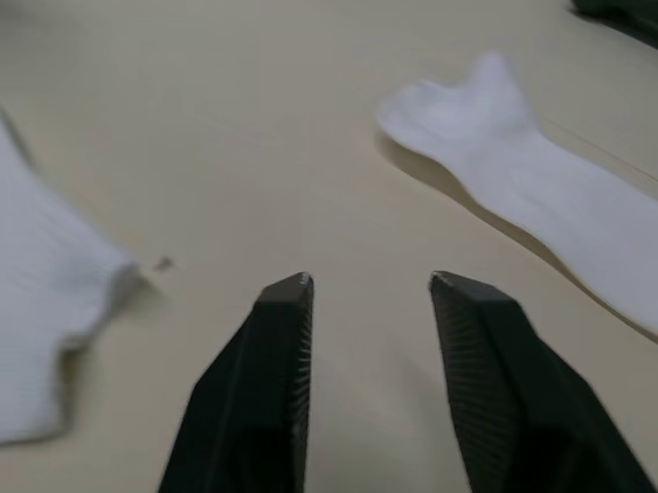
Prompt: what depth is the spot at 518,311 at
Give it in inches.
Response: It's roughly 2.9 in from the lens.

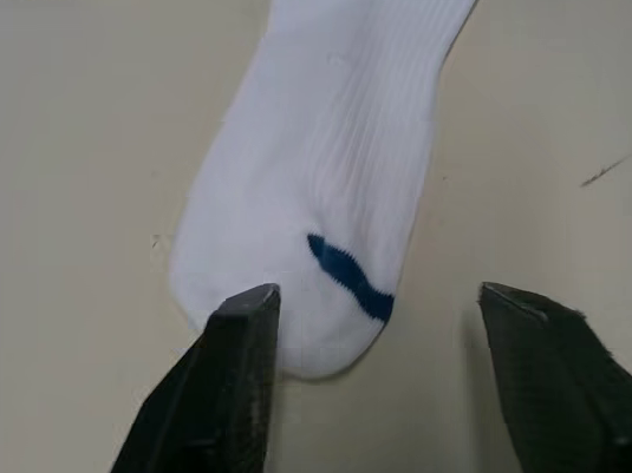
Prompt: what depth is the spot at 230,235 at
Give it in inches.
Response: It's roughly 5.3 in from the lens.

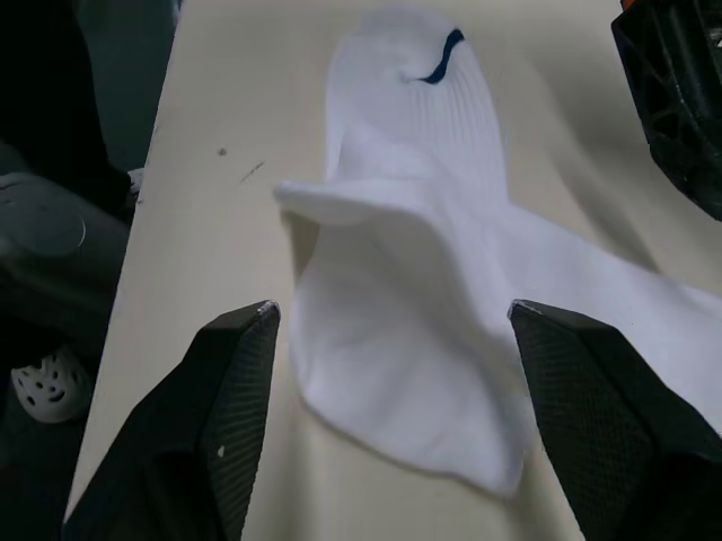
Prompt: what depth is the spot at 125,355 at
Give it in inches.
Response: It's roughly 5.2 in from the lens.

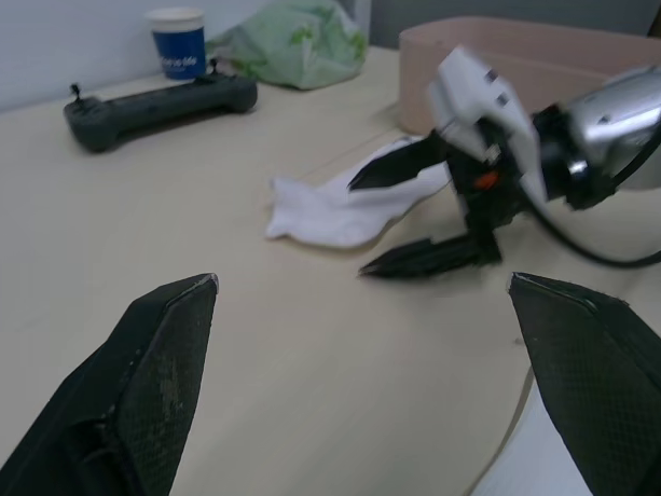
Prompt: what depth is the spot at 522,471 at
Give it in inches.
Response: It's roughly 7.2 in from the lens.

